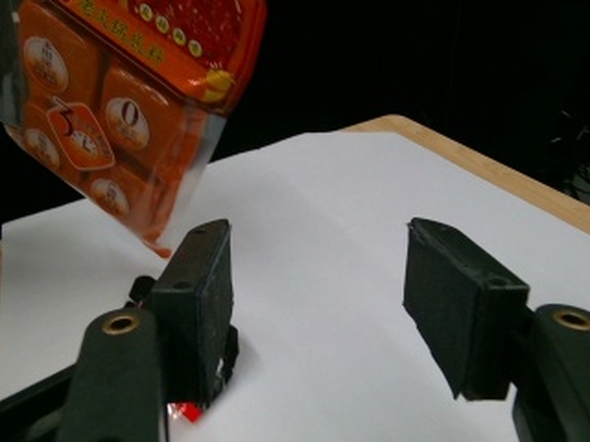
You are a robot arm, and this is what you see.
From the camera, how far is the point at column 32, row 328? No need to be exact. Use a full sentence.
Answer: Along the camera's viewing axis, the point at column 32, row 328 is 32 centimetres out.
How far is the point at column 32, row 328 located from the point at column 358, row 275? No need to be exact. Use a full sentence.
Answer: From the point at column 32, row 328 to the point at column 358, row 275 it is 28 centimetres.
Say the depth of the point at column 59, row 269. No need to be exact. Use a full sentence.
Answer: The point at column 59, row 269 is at a depth of 38 centimetres.
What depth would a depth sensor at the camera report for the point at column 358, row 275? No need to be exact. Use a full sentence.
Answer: From where the picture was taken, the point at column 358, row 275 is about 36 centimetres away.
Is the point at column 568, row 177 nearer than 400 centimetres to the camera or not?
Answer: yes
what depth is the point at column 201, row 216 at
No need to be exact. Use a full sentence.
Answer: Looking through the camera, the point at column 201, row 216 is about 44 centimetres away.
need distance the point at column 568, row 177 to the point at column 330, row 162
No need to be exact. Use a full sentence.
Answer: The vector from the point at column 568, row 177 to the point at column 330, row 162 has a length of 151 centimetres.
